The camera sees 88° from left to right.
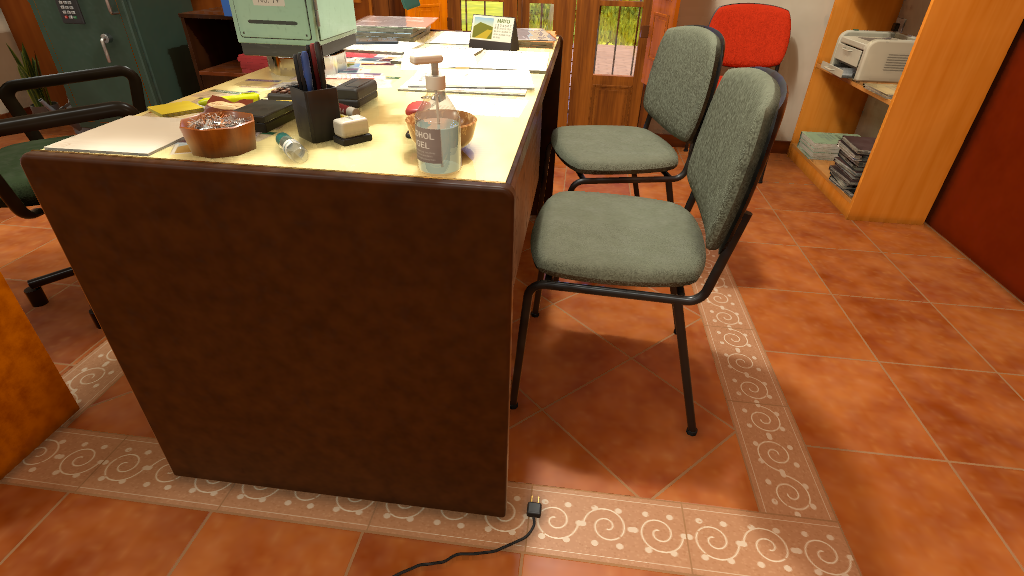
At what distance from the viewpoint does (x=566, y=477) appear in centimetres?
124.9

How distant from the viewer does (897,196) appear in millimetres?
2415

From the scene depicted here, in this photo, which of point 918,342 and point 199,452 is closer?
point 199,452

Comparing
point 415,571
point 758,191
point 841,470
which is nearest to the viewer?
point 415,571

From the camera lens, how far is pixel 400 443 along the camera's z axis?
1062mm

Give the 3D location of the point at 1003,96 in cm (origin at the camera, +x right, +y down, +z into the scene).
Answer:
(194.5, -75.8, 210.1)

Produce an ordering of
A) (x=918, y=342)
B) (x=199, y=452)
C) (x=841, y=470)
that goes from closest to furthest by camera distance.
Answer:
(x=199, y=452)
(x=841, y=470)
(x=918, y=342)

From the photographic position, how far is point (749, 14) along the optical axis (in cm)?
283.3

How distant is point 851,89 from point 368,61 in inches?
110.64

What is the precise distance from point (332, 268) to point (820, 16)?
3.201 meters

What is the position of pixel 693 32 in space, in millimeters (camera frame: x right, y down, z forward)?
(606, -853, 1771)

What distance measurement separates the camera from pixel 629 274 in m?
1.154

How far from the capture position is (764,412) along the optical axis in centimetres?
144.1

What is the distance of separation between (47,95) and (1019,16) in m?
5.041

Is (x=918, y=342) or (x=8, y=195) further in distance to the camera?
(x=918, y=342)

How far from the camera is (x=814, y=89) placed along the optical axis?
9.959 ft

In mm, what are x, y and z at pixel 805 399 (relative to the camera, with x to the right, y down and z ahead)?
(822, 312, 1486)

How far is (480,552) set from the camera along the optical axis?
108.4 centimetres

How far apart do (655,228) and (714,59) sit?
66.4 cm

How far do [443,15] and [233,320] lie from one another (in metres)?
2.519

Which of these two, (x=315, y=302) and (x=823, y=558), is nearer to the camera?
(x=315, y=302)

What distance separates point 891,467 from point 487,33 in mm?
1674

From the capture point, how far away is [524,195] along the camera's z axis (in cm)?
170.7
